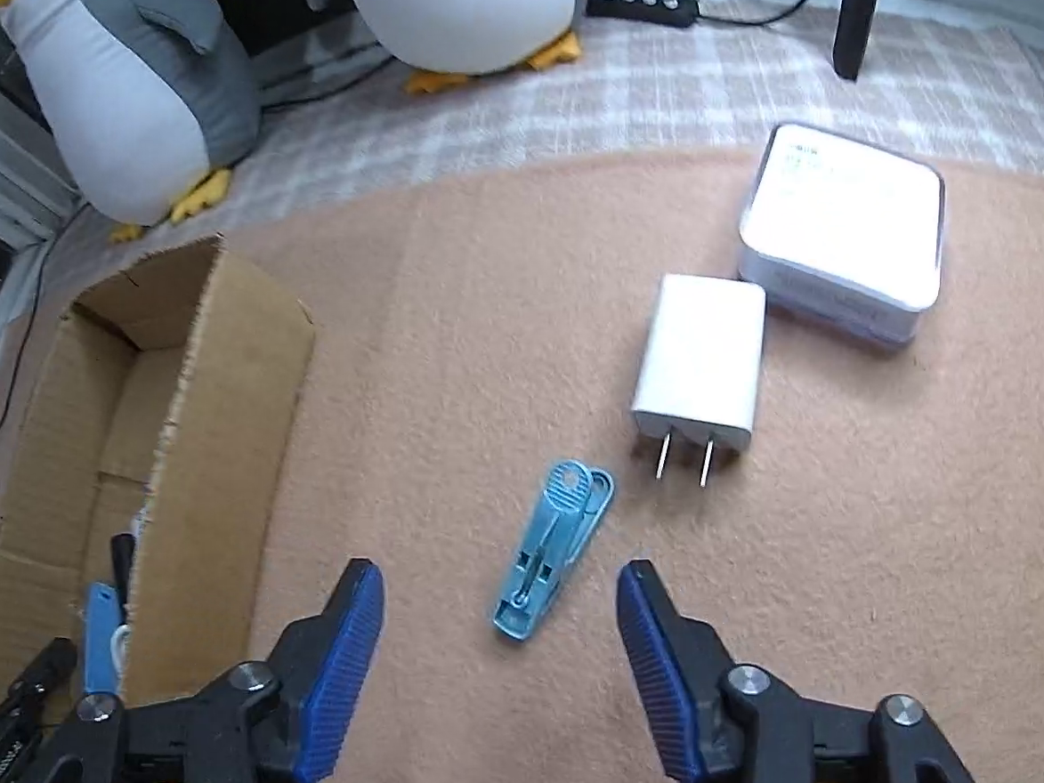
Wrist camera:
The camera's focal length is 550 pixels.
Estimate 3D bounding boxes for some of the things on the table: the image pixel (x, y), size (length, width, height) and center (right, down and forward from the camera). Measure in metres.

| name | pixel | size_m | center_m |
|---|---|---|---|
| white plastic box | [847, 234] | [0.074, 0.068, 0.026] | [0.112, -0.056, 0.161] |
| blue plastic clothespin | [575, 496] | [0.057, 0.015, 0.028] | [0.009, 0.045, 0.150] |

